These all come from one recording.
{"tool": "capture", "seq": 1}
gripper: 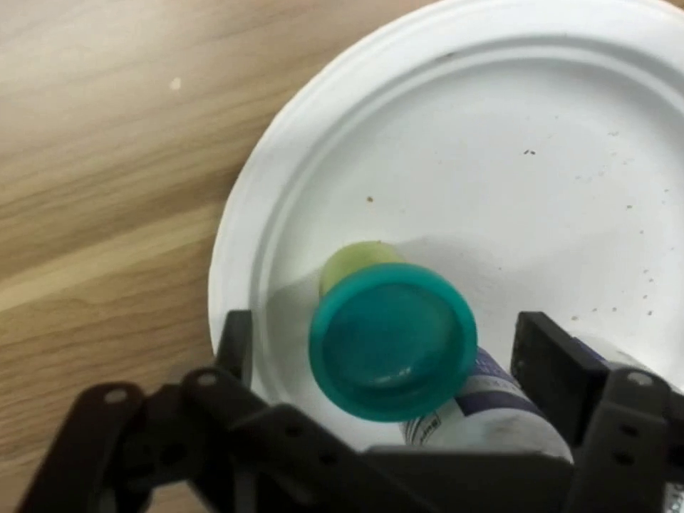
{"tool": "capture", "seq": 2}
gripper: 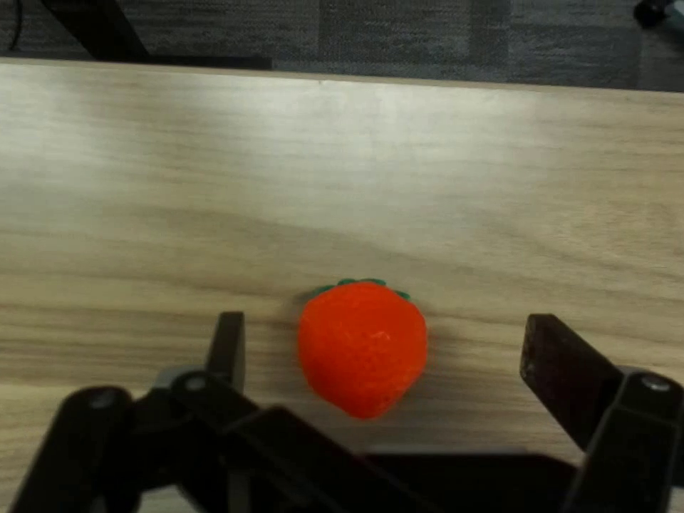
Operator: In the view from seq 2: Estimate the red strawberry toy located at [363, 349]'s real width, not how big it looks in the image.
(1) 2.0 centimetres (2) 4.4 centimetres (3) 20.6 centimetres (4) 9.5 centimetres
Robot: (2) 4.4 centimetres
